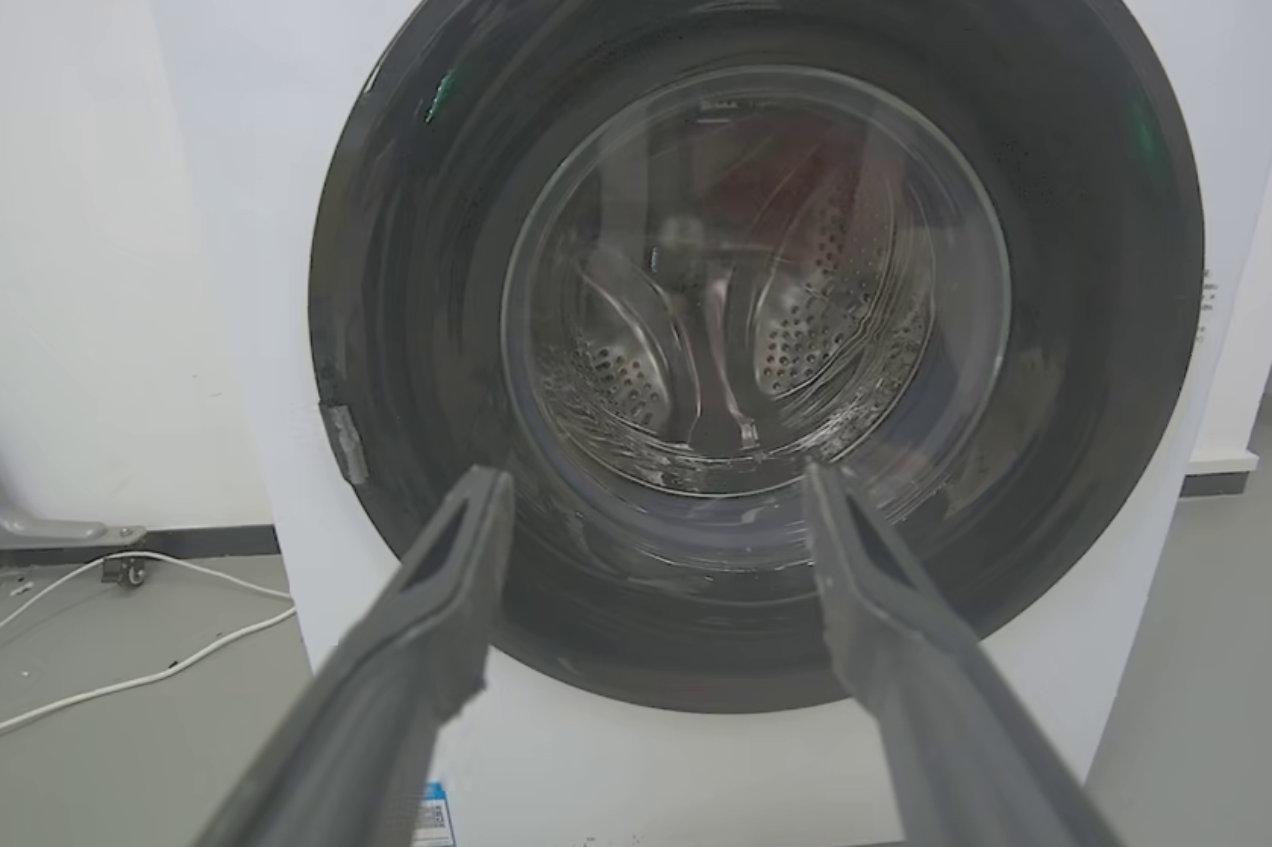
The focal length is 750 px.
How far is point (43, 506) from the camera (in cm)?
106.4
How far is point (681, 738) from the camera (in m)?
0.567
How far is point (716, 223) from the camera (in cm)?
45.3
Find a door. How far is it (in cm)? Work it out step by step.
Location: (1072, 297)
Endpoints: (308, 315), (1196, 315)
Apparent span = 1196 - 308 = 888 px
Actual span ≈ 48.7 cm
Depth = focal length · actual span / apparent span = 750 · 48.7 / 888 = 41.1 cm
